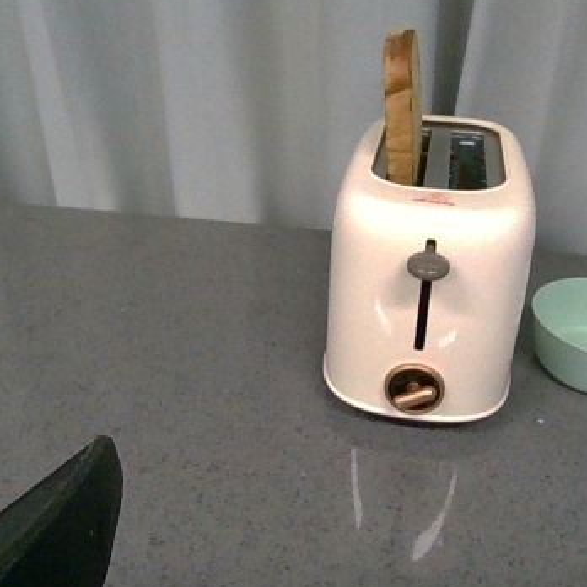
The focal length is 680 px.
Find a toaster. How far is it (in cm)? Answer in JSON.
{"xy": [430, 255], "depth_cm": 37.4}
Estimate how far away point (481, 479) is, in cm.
42.7
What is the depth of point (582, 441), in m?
0.461
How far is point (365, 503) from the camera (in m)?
0.408
